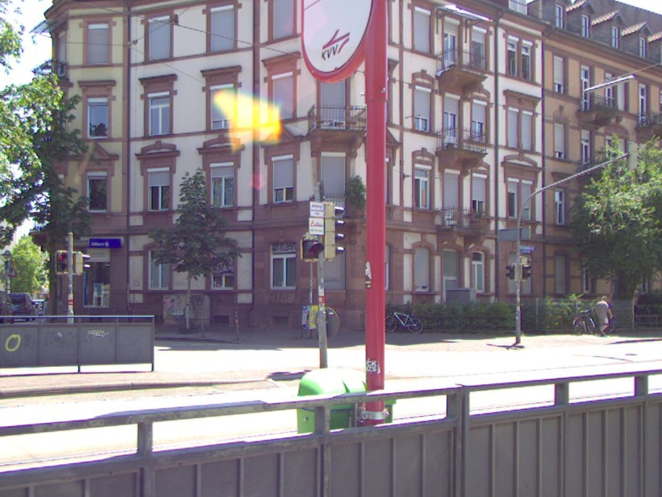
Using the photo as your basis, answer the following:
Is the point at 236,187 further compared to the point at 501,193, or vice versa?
the point at 501,193

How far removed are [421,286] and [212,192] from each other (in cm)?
1092

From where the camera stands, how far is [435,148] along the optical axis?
32.6 metres

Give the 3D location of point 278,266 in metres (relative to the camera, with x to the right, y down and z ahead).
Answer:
(-2.47, 0.79, 29.76)

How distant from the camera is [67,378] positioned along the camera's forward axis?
945 centimetres

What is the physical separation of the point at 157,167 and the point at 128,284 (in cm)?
576

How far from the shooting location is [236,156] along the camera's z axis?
30.2 metres

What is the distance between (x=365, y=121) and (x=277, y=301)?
26.5 metres

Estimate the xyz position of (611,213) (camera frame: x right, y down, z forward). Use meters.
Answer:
(13.19, -1.52, 33.74)

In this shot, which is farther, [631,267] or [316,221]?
[631,267]

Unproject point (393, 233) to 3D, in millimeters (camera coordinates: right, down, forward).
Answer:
(2765, -617, 30644)

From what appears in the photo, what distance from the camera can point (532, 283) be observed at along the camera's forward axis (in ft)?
122

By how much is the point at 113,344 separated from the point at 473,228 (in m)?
24.4

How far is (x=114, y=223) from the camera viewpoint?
102 ft

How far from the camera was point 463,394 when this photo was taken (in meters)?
9.96

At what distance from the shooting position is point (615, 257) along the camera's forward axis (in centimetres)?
3416

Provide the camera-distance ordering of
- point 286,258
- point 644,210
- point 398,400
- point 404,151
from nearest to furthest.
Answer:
point 398,400, point 286,258, point 404,151, point 644,210

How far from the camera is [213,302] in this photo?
30000mm

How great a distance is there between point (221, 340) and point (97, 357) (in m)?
9.83

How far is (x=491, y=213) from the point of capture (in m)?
35.3

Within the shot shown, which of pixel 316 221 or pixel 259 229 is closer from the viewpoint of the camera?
pixel 316 221

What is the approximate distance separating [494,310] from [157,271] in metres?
15.6

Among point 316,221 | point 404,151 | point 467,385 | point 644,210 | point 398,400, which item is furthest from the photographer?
point 644,210
